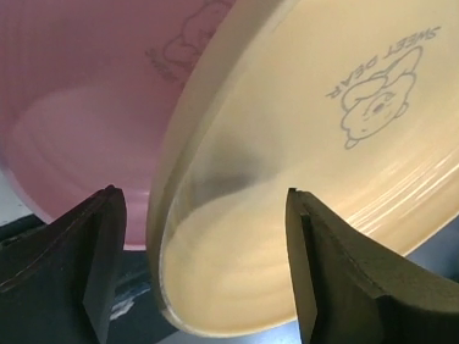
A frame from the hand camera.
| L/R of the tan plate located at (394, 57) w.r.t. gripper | right |
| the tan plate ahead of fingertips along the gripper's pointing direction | 36 mm |
